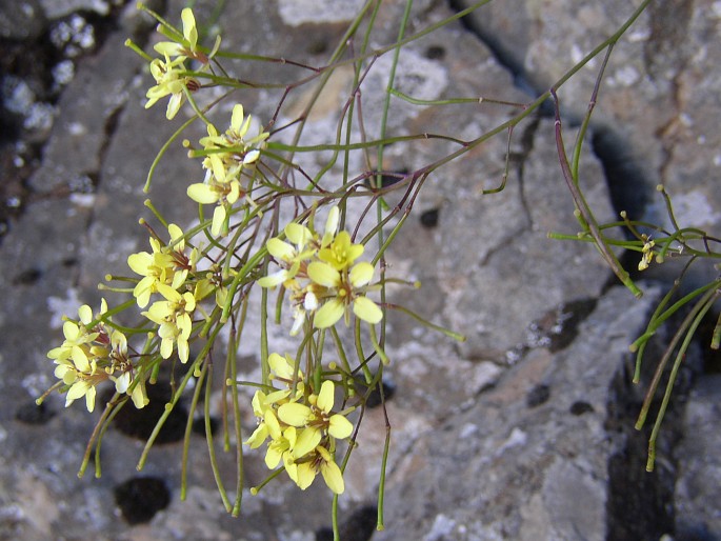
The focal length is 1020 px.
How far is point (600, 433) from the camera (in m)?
0.227
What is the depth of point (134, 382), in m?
0.166
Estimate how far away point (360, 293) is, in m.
0.149
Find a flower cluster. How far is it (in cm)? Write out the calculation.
Location: (300, 426)
Endpoints: (271, 355), (335, 493)
Apparent size = sqrt((335 - 271)^2 + (493 - 355)^2) = 152 px
Real size ≈ 2.3 cm
Distance = focal length * real size / apparent size = 1020 * 2.3 / 152 = 15.4 cm
